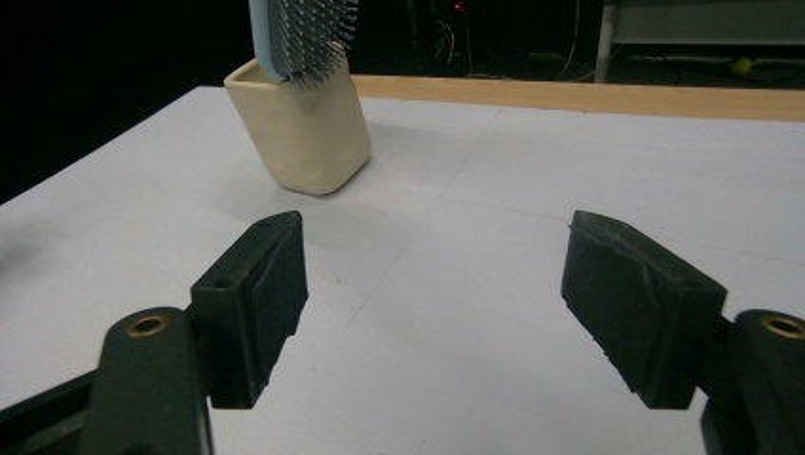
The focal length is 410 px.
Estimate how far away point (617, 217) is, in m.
0.279
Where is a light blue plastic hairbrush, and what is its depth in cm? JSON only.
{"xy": [302, 29], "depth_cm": 25.1}
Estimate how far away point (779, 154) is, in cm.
28.9
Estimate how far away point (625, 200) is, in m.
0.288
